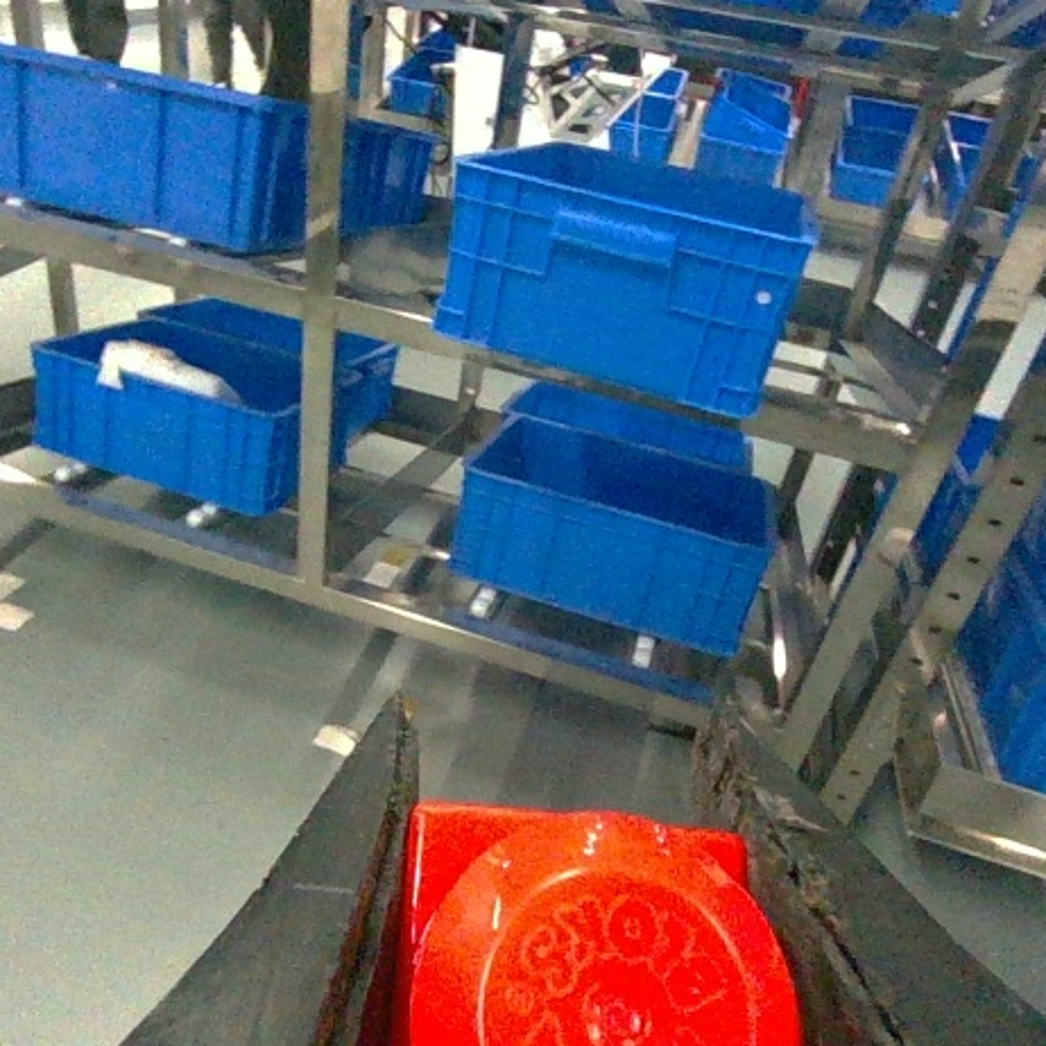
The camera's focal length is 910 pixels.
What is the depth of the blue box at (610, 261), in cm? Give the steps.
True size ≈ 30.9 cm
Edges: (456, 217), (787, 312)
Apparent size = √((787 − 456)² + (312 − 217)²) = 344 px
Distance = focal length × true size ÷ apparent size = 910 × 30.9 ÷ 344 = 81.7 cm
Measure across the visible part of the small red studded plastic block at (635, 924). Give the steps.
True size ≈ 3.1 cm
Edges: (404, 924), (768, 924)
Apparent size = 768 − 404 = 364 px
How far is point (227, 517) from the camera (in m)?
1.40
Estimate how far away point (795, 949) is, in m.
0.07
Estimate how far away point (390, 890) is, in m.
0.08
